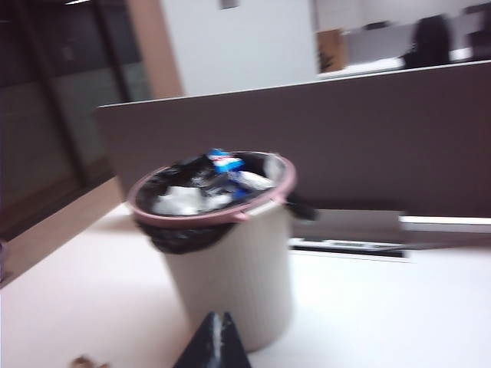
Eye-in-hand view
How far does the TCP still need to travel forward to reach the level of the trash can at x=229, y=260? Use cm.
About 27.8 centimeters.

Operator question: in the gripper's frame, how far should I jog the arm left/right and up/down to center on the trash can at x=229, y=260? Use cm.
2.4 centimeters left, 24.8 centimeters down.

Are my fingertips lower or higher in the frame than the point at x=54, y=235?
Lower.

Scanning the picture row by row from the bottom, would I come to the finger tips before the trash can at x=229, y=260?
Yes.

